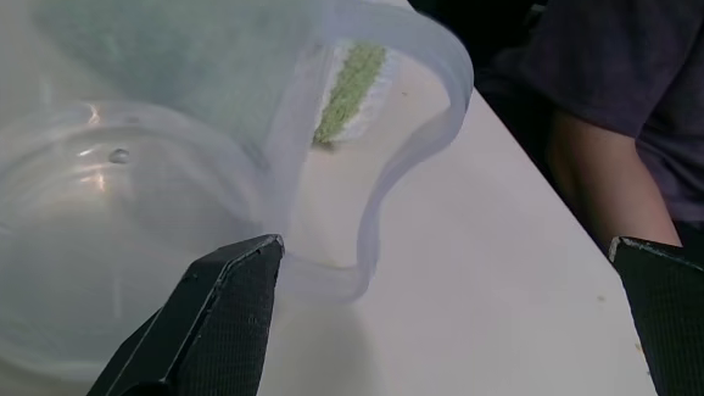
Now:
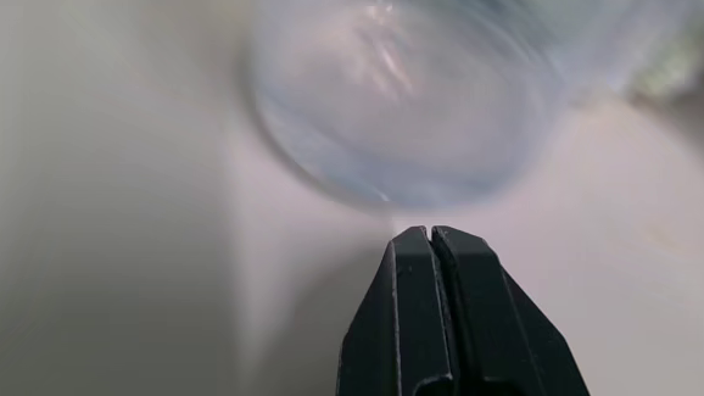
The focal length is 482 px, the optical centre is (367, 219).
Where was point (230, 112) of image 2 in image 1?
out of view
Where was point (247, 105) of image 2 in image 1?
out of view
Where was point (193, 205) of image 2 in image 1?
out of view
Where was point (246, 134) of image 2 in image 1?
out of view
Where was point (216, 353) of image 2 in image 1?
out of view
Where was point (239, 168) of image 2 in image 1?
out of view
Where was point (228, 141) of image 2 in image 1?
out of view
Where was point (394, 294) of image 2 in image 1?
on the gripper
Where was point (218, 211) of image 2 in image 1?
out of view
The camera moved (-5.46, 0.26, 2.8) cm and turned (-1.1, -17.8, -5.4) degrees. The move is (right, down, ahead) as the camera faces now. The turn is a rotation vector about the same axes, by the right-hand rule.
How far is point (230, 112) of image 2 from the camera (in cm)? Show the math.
In image 1: out of view, so can't triangulate
Depth by eye ~ 12.9 cm
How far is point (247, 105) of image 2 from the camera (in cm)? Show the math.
In image 1: out of view, so can't triangulate
Depth by eye ~ 13.2 cm
